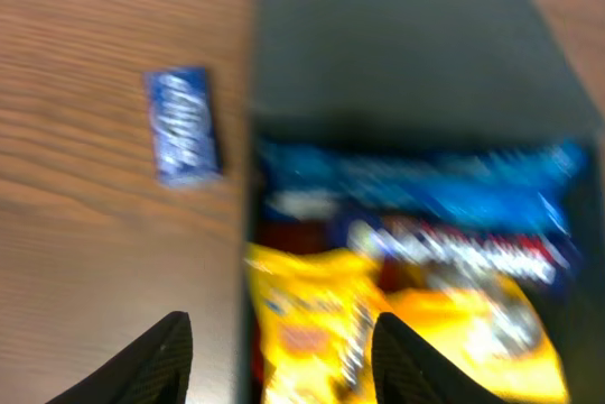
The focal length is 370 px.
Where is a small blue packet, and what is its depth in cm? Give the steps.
Pixel: (180, 117)
Opposite edges: (174, 69), (190, 185)
Size in pixels = √((190 − 174)² + (185 − 69)²) = 117 px
Physical size ≈ 7.9 cm
Depth = focal length × physical size / size in pixels = 370 × 7.9 / 117 = 25.0 cm
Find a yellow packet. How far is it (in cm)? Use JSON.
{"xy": [317, 297], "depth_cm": 18.3}
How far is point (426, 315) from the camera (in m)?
0.191
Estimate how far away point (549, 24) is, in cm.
30.3
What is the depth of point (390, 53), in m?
0.212
